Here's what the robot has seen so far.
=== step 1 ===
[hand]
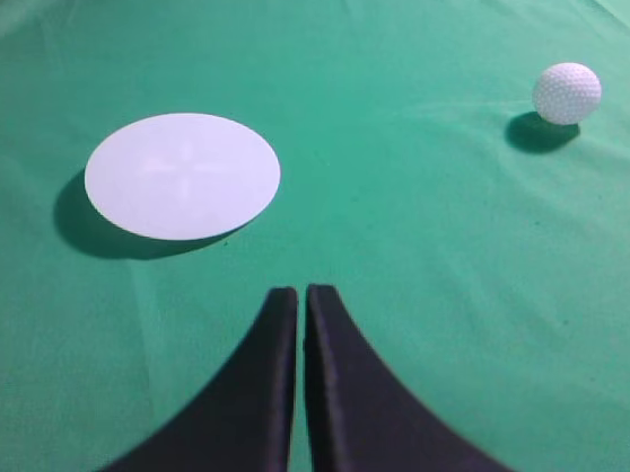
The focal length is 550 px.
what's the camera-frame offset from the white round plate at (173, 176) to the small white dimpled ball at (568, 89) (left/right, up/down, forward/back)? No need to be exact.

24 centimeters right, 5 centimeters up and 0 centimeters back

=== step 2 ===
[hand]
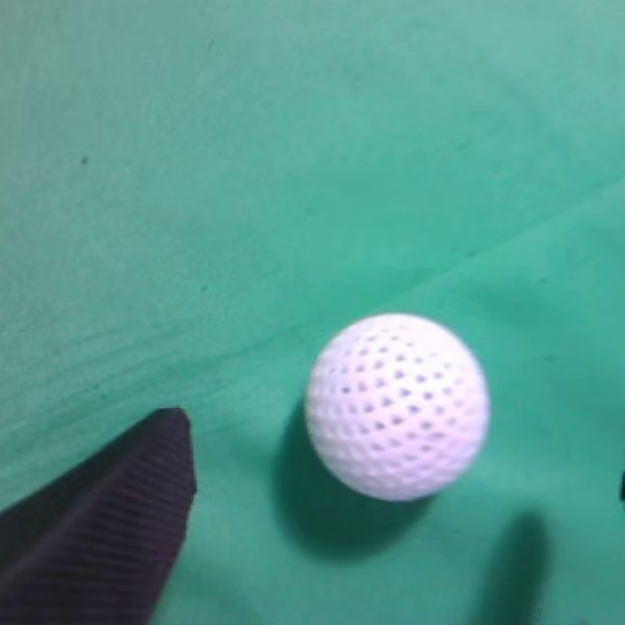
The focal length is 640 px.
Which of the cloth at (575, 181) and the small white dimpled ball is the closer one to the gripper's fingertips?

the small white dimpled ball

